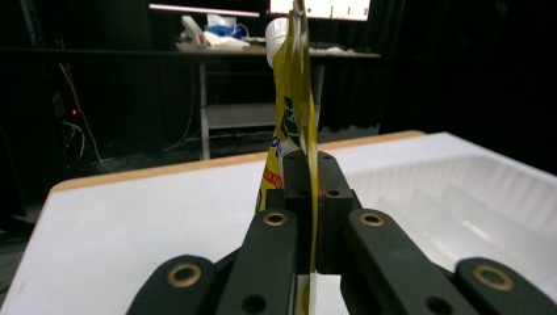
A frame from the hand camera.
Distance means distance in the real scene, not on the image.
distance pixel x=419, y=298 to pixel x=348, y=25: 2.41 m
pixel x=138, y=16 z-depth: 1.26 m
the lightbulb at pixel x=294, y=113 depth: No lightbulb in view
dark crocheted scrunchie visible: NO
